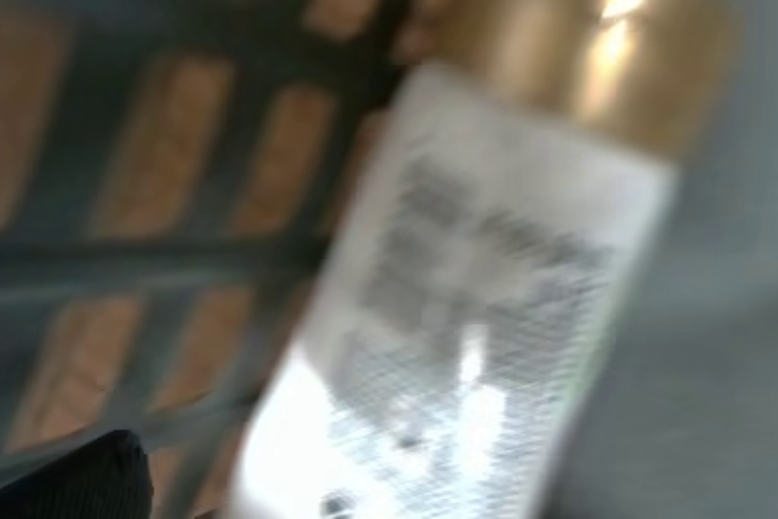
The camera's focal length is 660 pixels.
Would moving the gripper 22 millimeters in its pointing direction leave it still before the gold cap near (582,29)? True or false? true
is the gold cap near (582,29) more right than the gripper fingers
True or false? true
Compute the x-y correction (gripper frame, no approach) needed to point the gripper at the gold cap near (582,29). right by 16 millimeters and up by 56 millimeters
